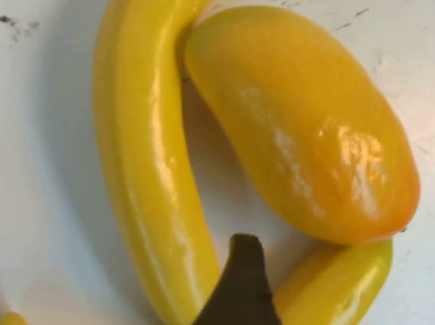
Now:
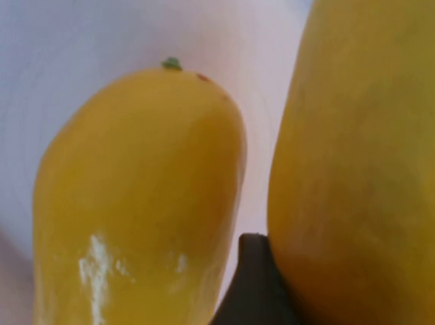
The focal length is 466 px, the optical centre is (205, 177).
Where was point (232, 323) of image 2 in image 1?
on the gripper
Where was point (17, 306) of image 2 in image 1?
out of view
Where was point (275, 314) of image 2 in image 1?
on the gripper
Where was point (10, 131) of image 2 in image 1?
out of view
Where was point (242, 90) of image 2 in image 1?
out of view
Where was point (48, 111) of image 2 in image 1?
out of view
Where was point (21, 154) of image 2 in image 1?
out of view
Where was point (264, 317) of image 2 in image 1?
on the gripper
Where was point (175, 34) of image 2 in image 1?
out of view
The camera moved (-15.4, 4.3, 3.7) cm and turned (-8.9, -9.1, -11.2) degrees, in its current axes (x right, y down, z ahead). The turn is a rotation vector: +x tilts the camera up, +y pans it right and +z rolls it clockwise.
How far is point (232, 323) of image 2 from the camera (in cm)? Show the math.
Match in image 1: it moves with the camera, so can't triangulate
Estimated depth ≈ 7.3 cm
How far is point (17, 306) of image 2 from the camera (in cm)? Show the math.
Match in image 1: out of view, so can't triangulate
Estimated depth ≈ 18.9 cm
